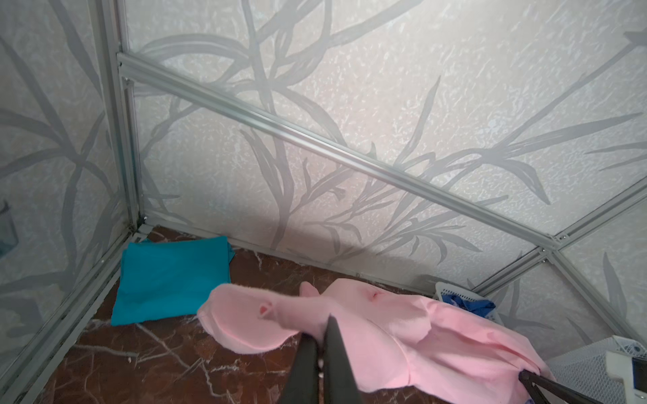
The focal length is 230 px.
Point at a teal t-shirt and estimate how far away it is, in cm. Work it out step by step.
Pixel: (167, 276)
Edge pixels: (170, 242), (174, 316)
Size in the image = √((174 - 170)² + (316 - 242)²) = 74 px
Actual size ≈ 17.2 cm
Distance from the camera = focal length × actual size / size in the image = 230 × 17.2 / 74 = 53.5 cm
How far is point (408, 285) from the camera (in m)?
0.899
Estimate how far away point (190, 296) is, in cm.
51.4
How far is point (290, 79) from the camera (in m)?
0.443
